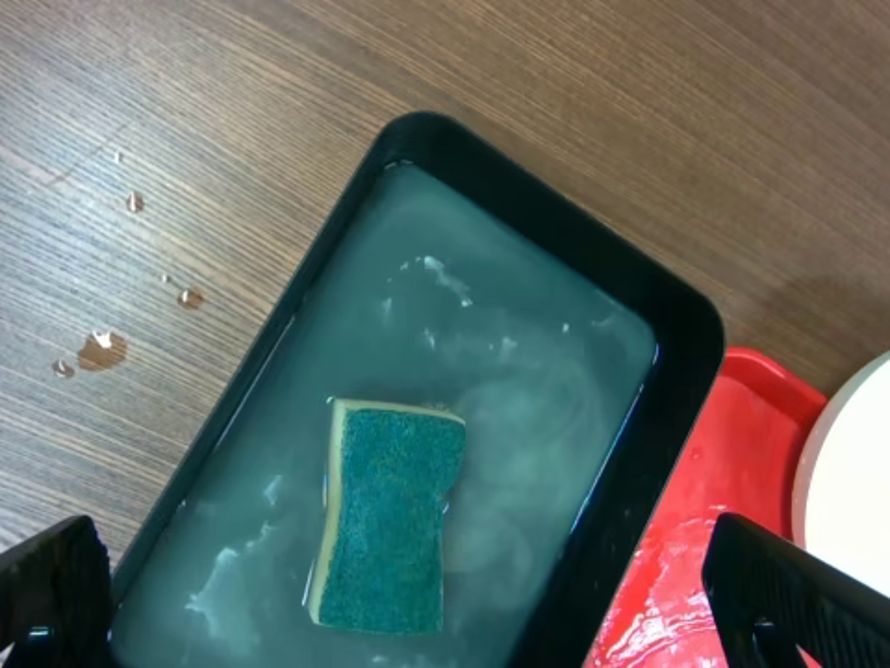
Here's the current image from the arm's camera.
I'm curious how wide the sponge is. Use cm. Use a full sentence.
From the image, the width of the sponge is estimated at 4.8 centimetres.
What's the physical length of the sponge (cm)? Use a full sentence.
The maximum extent of the sponge is roughly 9.1 centimetres.
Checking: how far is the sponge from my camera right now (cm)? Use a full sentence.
The picture puts the sponge at a depth of 24.9 centimetres.
